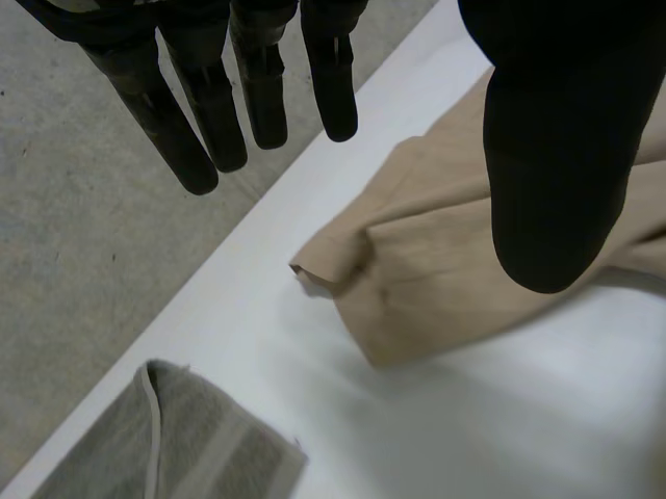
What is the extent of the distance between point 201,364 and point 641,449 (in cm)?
35.5

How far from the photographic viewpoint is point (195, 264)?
2.063 feet

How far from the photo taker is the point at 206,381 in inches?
14.52

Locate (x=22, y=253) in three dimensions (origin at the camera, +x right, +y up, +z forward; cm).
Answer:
(-39.0, 0.0, 50.7)

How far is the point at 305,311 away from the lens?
35.9 cm

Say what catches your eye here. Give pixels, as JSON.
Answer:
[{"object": "shorts", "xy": [436, 280]}]

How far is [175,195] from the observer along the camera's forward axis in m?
0.601

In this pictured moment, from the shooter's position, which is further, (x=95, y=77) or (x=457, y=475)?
(x=95, y=77)

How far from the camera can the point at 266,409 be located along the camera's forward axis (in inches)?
11.75

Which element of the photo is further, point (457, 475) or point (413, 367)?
point (413, 367)

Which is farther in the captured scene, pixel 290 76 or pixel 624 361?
pixel 290 76

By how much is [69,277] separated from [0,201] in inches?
4.66

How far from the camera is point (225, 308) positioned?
0.462 meters

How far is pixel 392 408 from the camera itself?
23.6 cm

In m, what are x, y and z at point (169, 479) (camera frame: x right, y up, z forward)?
(-0.122, -0.168, 0.299)

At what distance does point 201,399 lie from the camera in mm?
347

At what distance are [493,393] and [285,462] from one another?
131mm

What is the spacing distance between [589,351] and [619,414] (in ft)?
0.104
